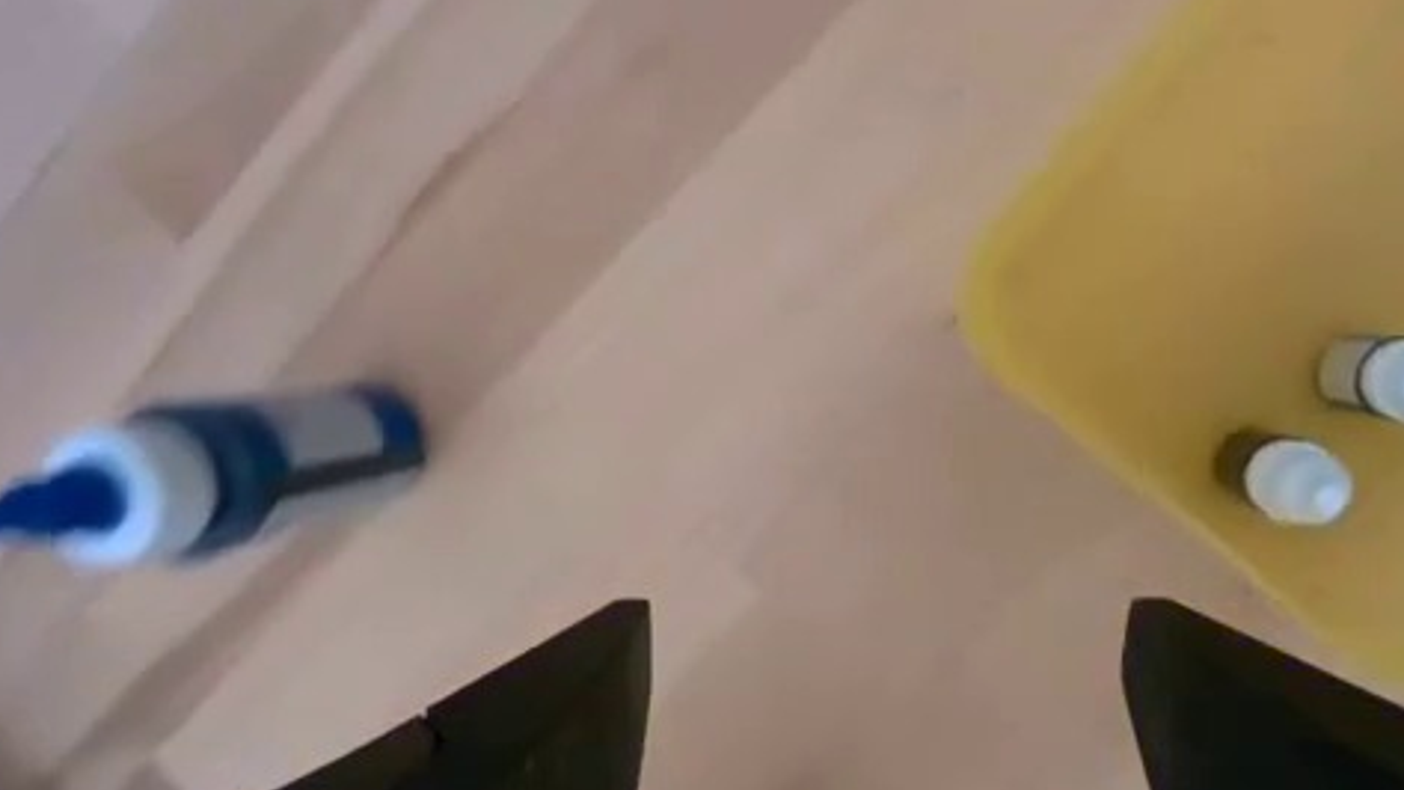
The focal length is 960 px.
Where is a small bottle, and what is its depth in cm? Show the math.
Location: (173, 485)
Edge pixels: (187, 402), (201, 556)
Size in the image = sqrt((201 - 187)^2 + (556 - 402)^2) = 155 px
True size ≈ 3.1 cm
Distance from the camera = focal length * true size / size in the image = 960 * 3.1 / 155 = 19.2 cm
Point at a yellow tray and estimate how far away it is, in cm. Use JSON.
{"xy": [1393, 152], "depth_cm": 22.1}
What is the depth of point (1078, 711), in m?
0.25
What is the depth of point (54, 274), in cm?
25.9
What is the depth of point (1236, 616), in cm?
24.3
